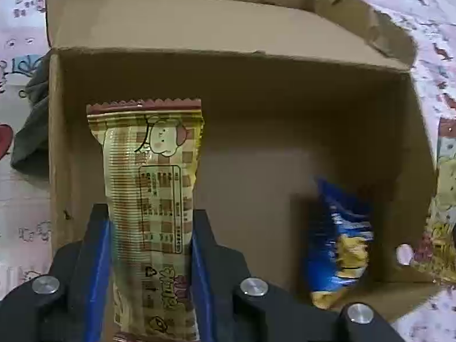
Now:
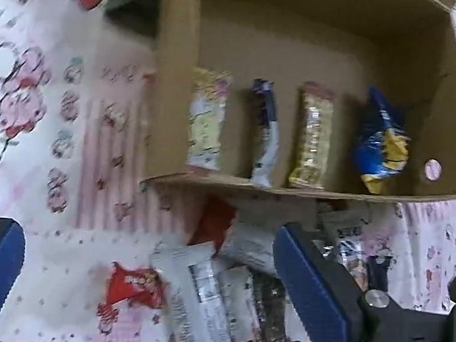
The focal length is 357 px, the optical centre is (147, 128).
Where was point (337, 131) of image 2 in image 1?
[284, 243]
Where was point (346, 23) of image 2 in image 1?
[285, 113]
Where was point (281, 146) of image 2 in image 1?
hidden
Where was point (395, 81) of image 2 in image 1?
[353, 158]
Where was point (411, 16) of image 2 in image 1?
[361, 89]
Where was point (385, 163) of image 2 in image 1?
[341, 273]
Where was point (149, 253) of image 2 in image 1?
out of view
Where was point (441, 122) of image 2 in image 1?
[408, 203]
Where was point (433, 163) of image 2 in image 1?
[404, 248]
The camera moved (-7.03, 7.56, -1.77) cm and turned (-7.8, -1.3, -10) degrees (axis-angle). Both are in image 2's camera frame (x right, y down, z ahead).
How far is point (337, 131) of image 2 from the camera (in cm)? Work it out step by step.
Same point in image 1: (284, 243)
Lens distortion: too large to triangulate
Estimated depth: about 29.9 cm
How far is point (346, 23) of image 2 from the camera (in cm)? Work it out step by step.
Same point in image 1: (285, 113)
Lens distortion: too large to triangulate
Estimated depth: about 31.4 cm
